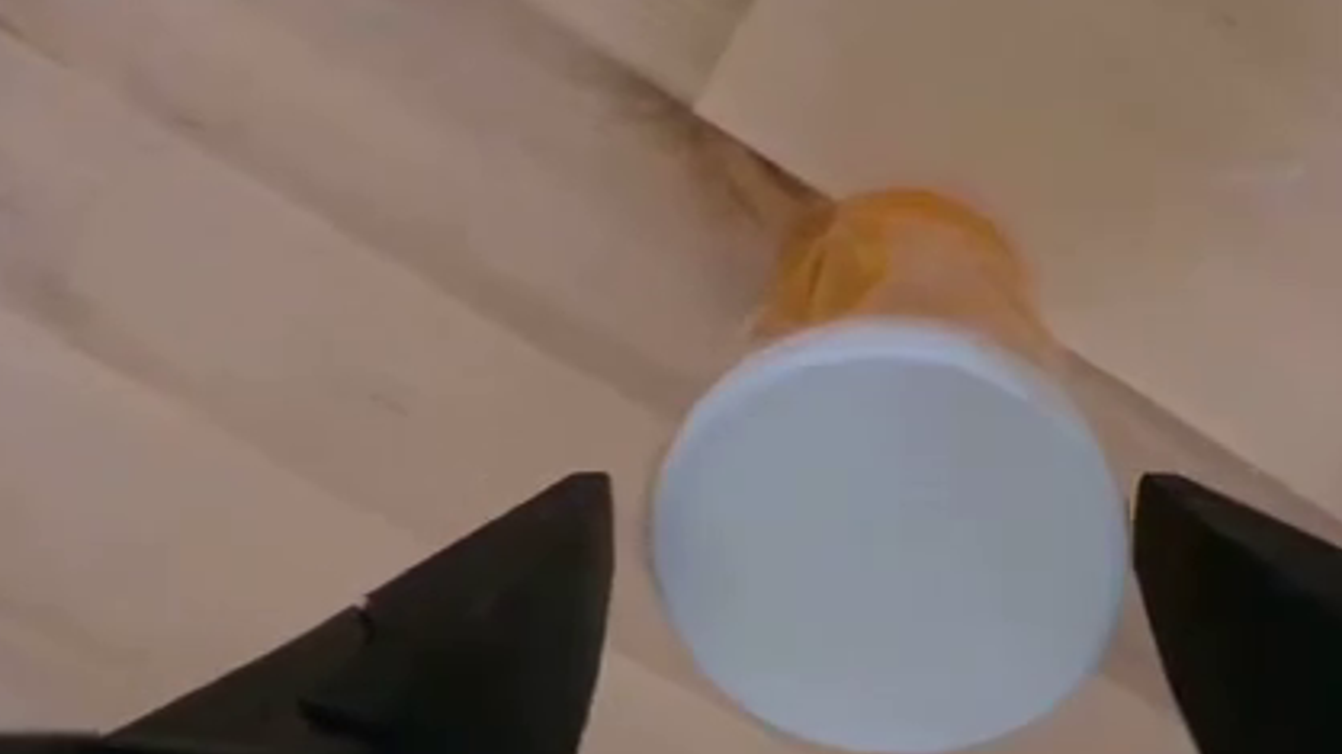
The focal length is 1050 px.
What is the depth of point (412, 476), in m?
0.178
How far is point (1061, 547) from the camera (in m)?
0.092
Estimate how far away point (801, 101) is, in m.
0.146
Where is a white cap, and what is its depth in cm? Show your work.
Pixel: (894, 566)
Edge pixels: (653, 537), (1125, 537)
Apparent size = 1125 - 653 = 472 px
Physical size ≈ 4.3 cm
Depth = focal length · physical size / apparent size = 1050 · 4.3 / 472 = 9.6 cm
